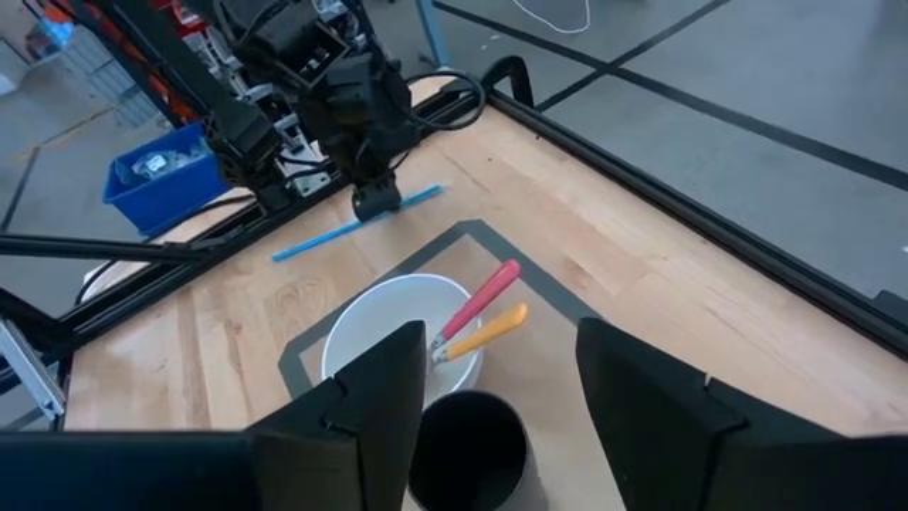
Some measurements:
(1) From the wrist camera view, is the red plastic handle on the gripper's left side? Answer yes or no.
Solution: No
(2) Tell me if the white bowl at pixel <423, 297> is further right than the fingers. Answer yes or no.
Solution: No
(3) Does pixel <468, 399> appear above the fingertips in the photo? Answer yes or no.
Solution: No
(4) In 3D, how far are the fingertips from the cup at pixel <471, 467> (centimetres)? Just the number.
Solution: 26.5
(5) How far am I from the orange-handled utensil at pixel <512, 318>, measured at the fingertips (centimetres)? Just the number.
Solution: 23.1
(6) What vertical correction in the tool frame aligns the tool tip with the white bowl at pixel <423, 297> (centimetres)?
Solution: down by 14.0
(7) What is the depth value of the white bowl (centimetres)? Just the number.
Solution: 45.5
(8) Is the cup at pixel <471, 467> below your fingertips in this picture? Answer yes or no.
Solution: Yes
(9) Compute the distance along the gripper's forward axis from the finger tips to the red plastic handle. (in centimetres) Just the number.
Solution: 24.9
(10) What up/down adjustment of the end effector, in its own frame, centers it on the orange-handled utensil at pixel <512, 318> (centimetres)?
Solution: down by 10.4
